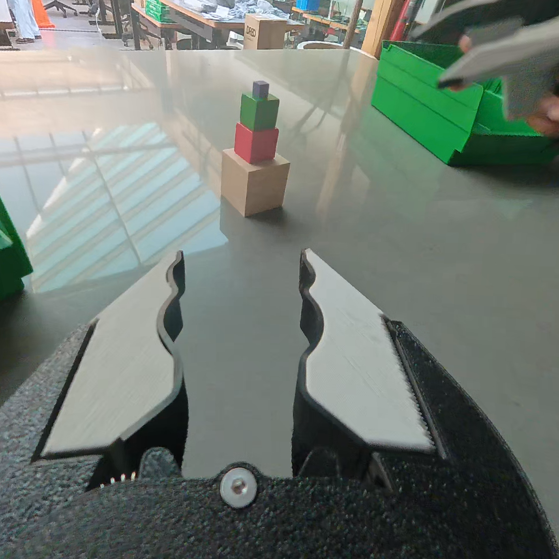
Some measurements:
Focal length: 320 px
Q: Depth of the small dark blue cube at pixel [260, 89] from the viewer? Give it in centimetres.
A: 27.8
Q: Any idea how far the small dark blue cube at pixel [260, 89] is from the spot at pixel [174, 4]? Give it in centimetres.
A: 312.3
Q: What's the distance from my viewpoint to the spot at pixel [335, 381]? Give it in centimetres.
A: 7.7
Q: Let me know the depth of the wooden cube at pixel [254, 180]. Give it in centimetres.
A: 31.1
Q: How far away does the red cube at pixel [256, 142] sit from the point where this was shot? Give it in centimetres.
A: 29.9
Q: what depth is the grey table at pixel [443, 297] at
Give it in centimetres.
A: 29.3
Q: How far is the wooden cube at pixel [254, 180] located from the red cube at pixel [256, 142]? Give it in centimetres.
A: 3.4
